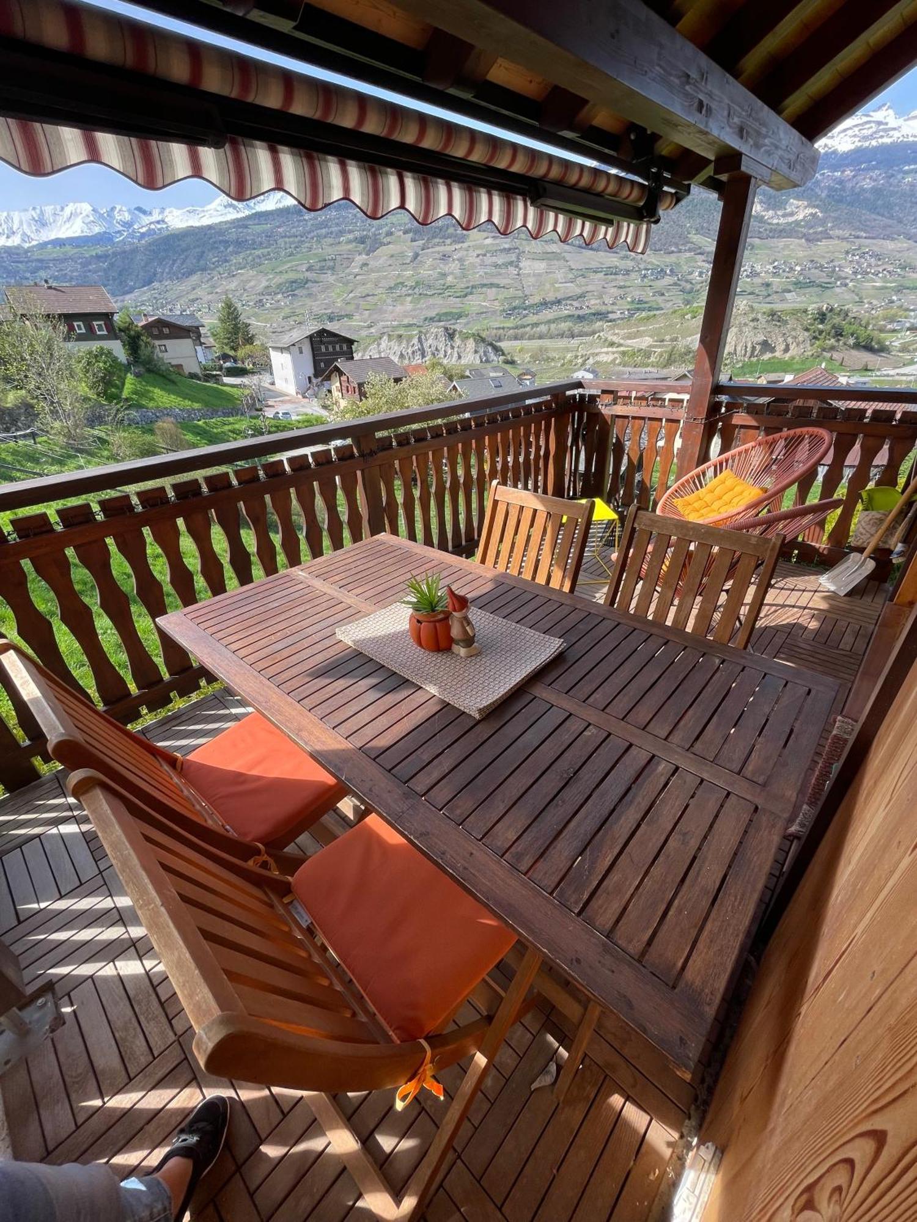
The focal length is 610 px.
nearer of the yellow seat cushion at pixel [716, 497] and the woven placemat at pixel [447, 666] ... woven placemat
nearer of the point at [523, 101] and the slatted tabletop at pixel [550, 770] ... slatted tabletop at pixel [550, 770]
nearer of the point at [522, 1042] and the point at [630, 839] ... point at [630, 839]
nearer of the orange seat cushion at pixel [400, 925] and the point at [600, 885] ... point at [600, 885]
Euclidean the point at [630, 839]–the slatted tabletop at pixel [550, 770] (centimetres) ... 16.9
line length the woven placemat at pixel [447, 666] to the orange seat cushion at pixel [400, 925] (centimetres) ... 48.6
